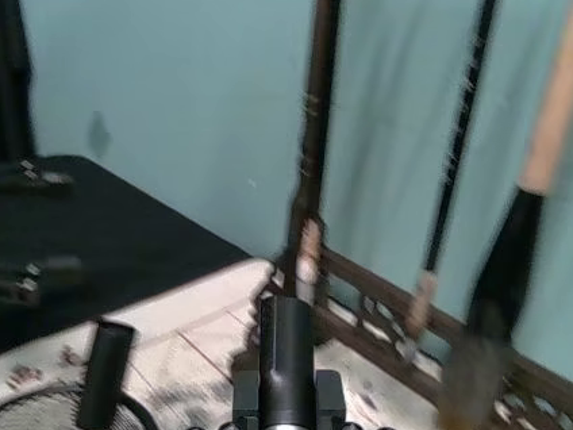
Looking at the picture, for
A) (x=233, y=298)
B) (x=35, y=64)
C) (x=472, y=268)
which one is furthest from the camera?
(x=35, y=64)

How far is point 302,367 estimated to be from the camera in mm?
160

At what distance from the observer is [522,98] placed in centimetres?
34.5

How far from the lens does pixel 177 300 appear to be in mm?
446

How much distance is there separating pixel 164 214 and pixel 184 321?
0.607ft

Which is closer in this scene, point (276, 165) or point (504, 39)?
point (504, 39)

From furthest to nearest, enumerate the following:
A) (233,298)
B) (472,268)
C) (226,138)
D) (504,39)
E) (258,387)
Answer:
(226,138) > (233,298) > (472,268) > (504,39) > (258,387)

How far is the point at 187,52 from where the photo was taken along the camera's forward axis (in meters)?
0.561

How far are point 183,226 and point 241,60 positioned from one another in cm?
18.0

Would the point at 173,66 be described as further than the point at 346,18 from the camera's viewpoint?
Yes

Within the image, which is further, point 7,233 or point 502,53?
point 7,233

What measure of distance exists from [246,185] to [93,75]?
31.8 centimetres

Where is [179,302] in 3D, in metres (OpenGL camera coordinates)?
(-0.091, -0.074, -0.445)

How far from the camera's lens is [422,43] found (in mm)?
379

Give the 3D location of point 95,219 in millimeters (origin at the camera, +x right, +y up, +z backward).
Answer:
(-206, -5, -563)

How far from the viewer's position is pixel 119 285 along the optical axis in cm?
46.0

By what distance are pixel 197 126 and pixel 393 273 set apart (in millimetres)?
273

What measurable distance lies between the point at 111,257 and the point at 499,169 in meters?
0.346

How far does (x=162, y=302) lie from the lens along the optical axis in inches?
17.47

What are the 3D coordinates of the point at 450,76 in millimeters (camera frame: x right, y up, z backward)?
(112, 95, -369)

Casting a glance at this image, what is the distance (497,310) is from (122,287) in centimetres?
31.7

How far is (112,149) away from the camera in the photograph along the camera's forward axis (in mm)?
717

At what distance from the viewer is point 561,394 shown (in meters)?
0.262
